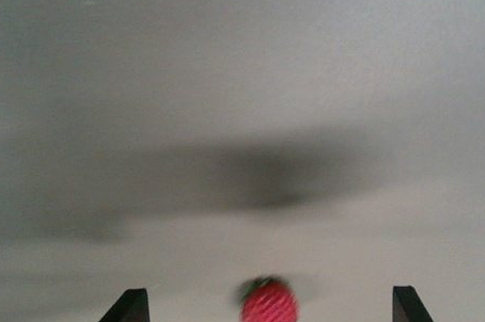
The off-center distance of the red strawberry from the gripper centerline is 3 millimetres left.
The distance from the camera to the red strawberry is 217 millimetres.
The end-effector-frame vertical offset from the gripper line to the red strawberry comes out to 33 millimetres down.
